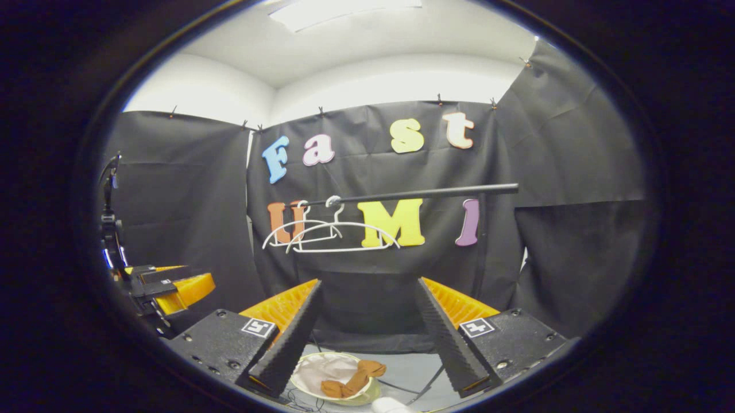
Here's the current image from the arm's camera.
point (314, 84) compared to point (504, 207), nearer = point (504, 207)
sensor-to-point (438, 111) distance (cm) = 87
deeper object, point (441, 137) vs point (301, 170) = point (301, 170)
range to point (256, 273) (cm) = 101
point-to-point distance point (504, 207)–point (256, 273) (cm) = 157
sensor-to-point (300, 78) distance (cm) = 140
